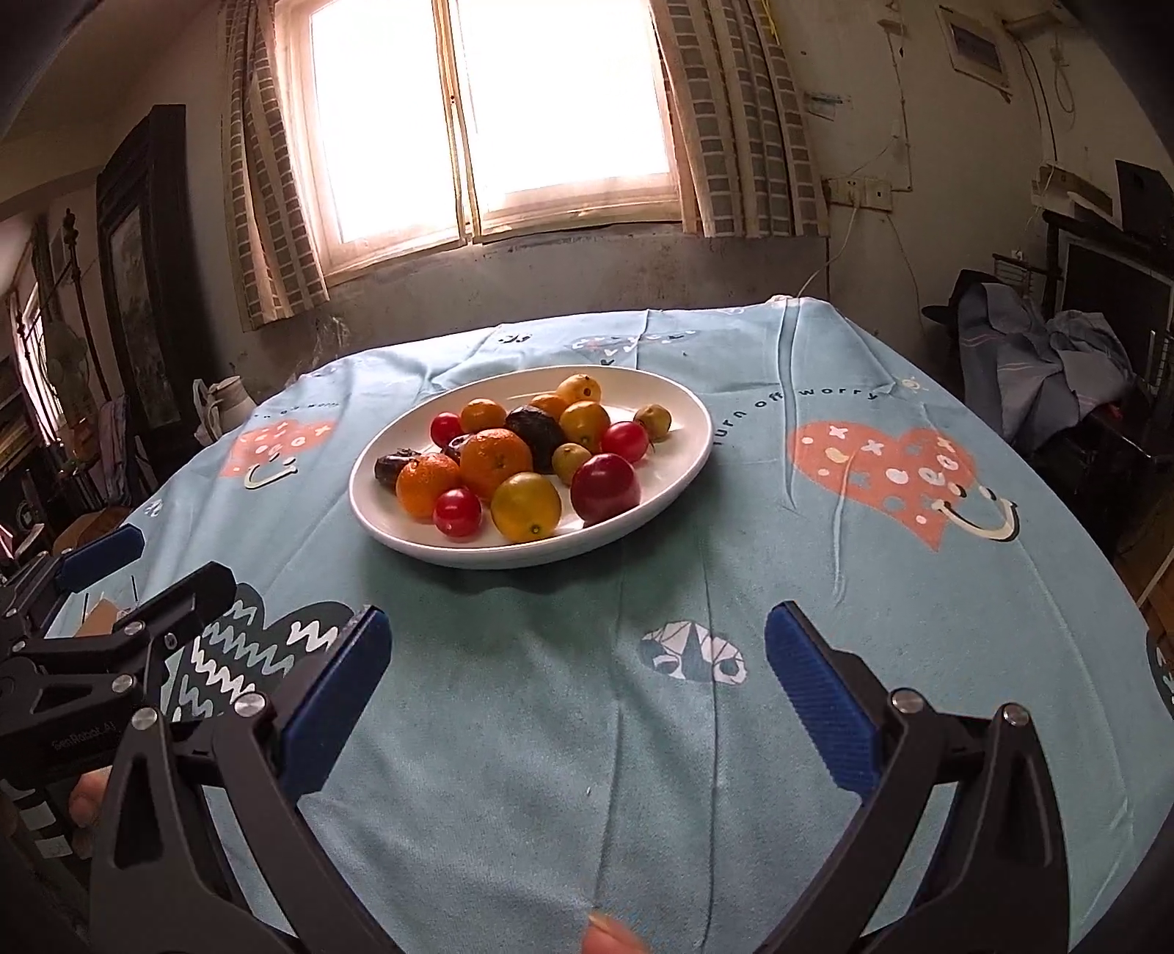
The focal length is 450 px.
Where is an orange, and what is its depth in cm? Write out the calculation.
Location: (495, 455)
Opposite edges: (463, 479), (521, 439)
Size in the image = √((521 − 463)² + (479 − 439)²) = 70 px
Physical size ≈ 4.4 cm
Depth = focal length × physical size ÷ size in the image = 450 × 4.4 ÷ 70 = 28.3 cm
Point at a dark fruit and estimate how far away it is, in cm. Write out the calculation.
Location: (605, 488)
Opposite edges: (571, 500), (635, 473)
Size in the image = √((635 − 571)² + (500 − 473)²) = 69 px
Physical size ≈ 3.7 cm
Depth = focal length × physical size ÷ size in the image = 450 × 3.7 ÷ 69 = 24.1 cm
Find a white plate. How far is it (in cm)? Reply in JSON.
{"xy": [670, 461], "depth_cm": 30.0}
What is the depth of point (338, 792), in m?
0.13
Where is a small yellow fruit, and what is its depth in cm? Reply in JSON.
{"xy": [560, 461], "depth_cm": 28.4}
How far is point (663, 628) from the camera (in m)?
0.19
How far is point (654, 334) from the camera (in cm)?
53.4
